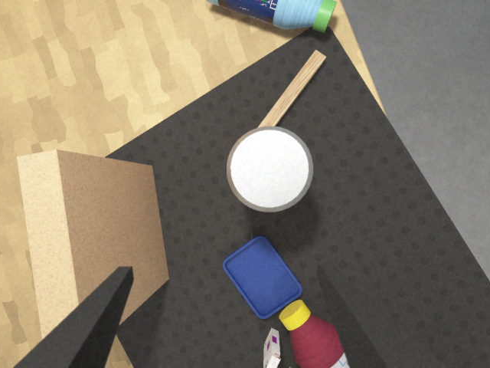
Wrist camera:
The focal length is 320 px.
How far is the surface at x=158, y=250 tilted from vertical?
0 deg

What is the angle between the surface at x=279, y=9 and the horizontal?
47 deg

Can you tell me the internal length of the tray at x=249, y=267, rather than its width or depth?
2.9 in

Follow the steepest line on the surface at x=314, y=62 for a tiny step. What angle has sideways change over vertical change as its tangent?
89 deg

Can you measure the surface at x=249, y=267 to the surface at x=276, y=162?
6.4 in

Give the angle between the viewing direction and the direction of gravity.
4 deg

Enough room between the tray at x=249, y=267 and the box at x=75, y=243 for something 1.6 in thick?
Yes

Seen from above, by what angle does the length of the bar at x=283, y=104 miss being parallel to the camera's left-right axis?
53 deg

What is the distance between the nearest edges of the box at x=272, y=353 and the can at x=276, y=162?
5.5 in

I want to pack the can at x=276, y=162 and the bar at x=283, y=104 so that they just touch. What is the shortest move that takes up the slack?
0.3 in

